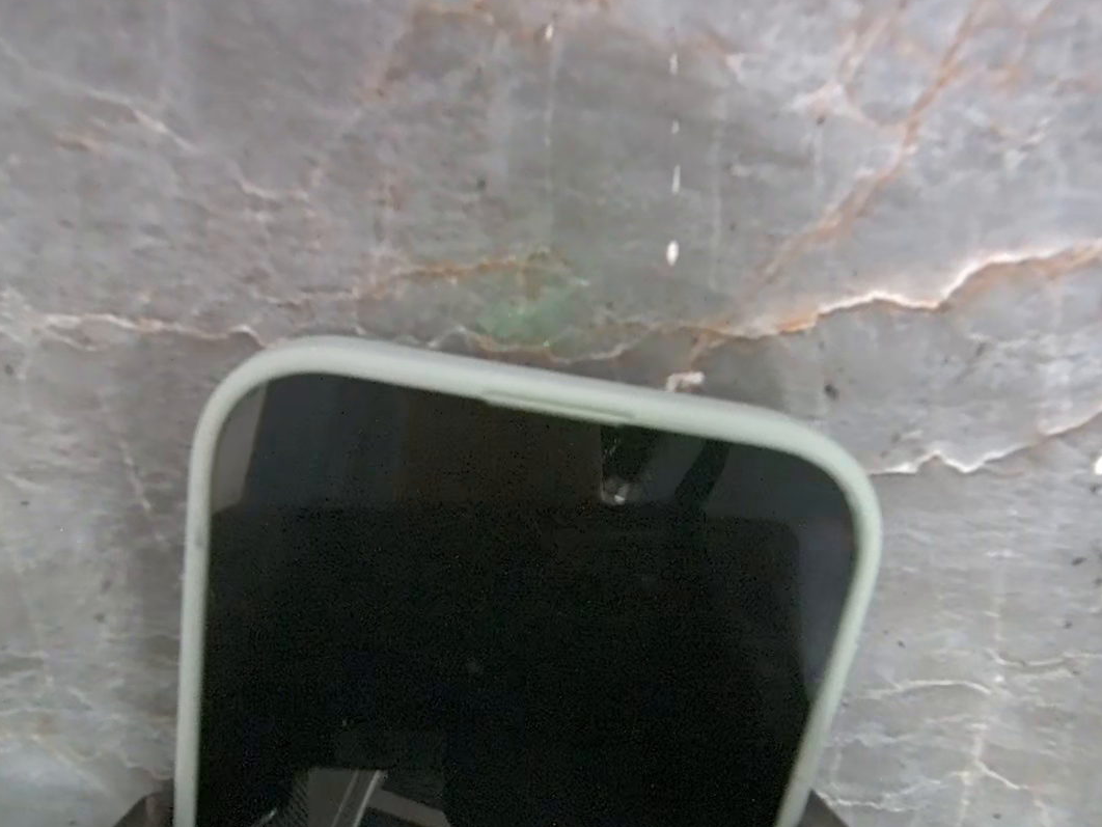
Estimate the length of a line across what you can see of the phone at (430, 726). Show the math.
Real span ≈ 7.5 cm
Opposite edges: (178, 714), (821, 746)
Span in the image = √((821 - 178)² + (746 - 714)²) = 644 px
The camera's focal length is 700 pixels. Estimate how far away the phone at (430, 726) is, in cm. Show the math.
Distance from the camera = focal length · real span / span in the image = 700 · 7.5 / 644 = 8.2 cm
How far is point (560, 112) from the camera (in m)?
0.08
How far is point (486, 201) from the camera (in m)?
0.08
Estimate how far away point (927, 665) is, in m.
0.10
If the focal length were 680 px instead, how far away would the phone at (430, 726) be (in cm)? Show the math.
Distance from the camera = focal length · real span / span in the image = 680 · 7.5 / 644 = 7.9 cm
